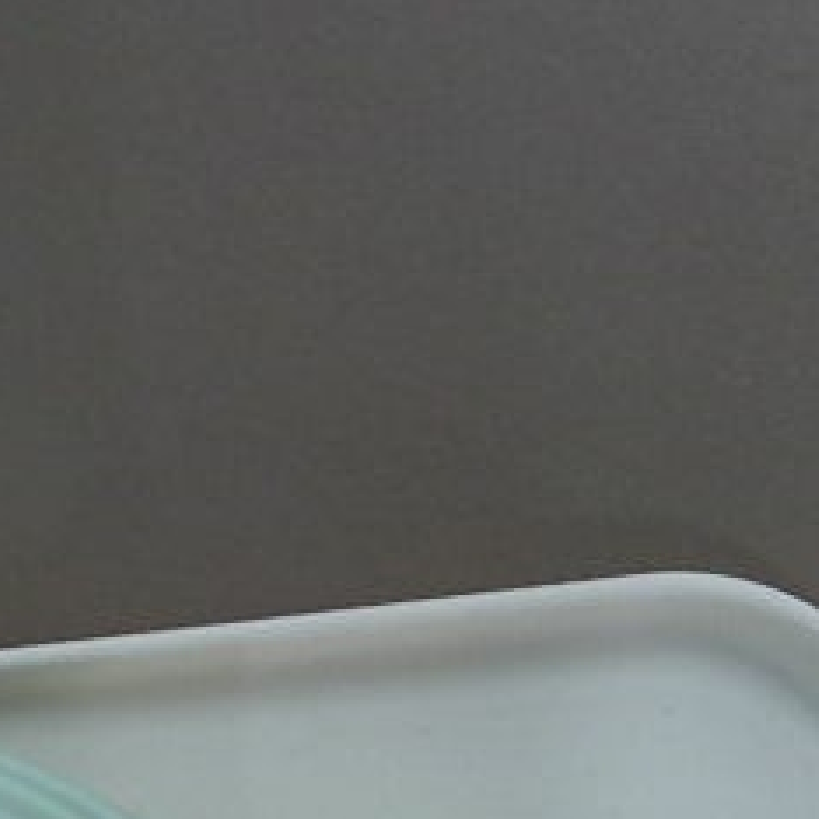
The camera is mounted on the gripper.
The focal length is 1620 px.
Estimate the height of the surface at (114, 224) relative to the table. ~0 millimeters
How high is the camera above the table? ~237 millimeters
